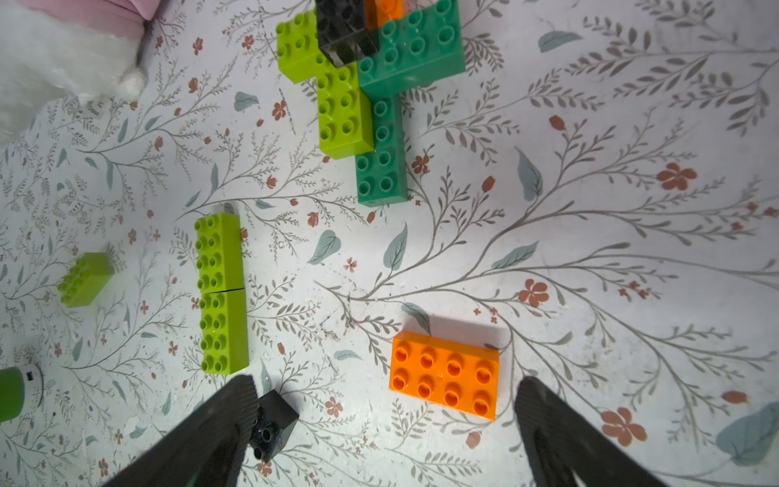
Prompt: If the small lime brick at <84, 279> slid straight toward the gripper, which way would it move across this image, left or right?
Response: right

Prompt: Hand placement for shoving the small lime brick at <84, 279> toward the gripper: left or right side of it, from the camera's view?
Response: left

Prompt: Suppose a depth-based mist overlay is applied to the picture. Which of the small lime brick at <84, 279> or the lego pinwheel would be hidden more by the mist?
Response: the small lime brick

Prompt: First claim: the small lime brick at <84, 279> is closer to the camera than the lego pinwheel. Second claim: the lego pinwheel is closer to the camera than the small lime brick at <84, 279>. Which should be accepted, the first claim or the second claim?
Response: the second claim

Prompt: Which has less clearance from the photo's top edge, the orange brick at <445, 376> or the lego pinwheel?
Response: the lego pinwheel

